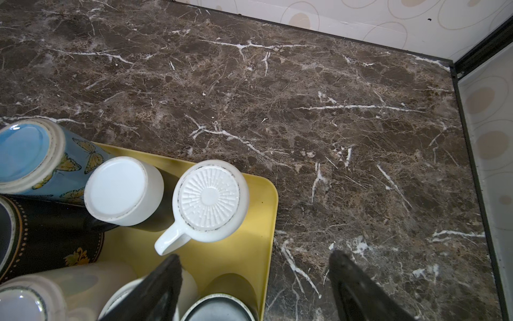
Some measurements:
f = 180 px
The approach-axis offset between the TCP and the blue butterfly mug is 4.4 inches.
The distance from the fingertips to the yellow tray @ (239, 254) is 7.7 inches.
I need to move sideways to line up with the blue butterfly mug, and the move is 8.7 inches left.
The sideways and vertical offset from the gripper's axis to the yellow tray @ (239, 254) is 0.9 inches left and 6.1 inches down.
